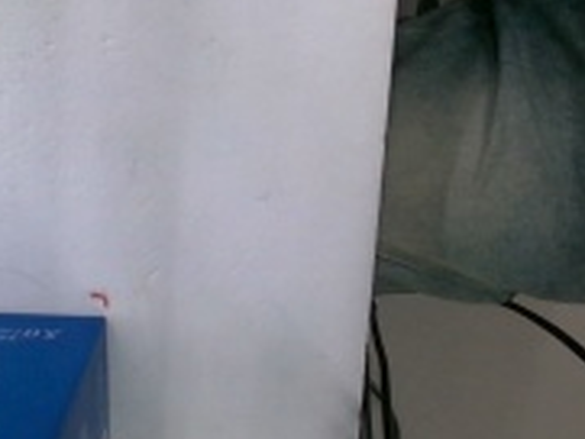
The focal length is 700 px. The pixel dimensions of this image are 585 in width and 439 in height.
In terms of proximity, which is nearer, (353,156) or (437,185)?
(353,156)

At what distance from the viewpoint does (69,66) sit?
342 millimetres

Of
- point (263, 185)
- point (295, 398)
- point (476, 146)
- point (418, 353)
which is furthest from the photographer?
point (418, 353)

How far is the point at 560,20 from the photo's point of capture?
455 mm

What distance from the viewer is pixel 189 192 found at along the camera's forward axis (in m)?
0.362

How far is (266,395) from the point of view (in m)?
0.392

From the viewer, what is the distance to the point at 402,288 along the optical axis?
1.603 feet

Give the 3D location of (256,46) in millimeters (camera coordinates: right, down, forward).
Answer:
(-18, -84, 351)

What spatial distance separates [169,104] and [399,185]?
0.551ft

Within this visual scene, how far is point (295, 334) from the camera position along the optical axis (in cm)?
38.5

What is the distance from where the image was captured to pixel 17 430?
0.254 meters

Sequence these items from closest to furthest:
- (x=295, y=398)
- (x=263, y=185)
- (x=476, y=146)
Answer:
(x=263, y=185) < (x=295, y=398) < (x=476, y=146)

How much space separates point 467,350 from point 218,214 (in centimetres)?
81.7

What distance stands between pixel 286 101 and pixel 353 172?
0.166 feet

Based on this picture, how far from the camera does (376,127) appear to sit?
366mm

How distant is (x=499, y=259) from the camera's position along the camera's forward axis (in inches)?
18.41

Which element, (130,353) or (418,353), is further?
(418,353)

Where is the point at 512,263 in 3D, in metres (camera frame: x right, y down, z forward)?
(0.143, 0.029, 0.470)

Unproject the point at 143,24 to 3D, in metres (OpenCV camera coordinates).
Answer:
(-0.072, -0.094, 0.342)

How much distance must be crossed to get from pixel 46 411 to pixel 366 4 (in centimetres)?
23.9

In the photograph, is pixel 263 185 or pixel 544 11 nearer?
pixel 263 185

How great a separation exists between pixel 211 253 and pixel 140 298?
4.6cm

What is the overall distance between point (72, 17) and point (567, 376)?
3.340ft
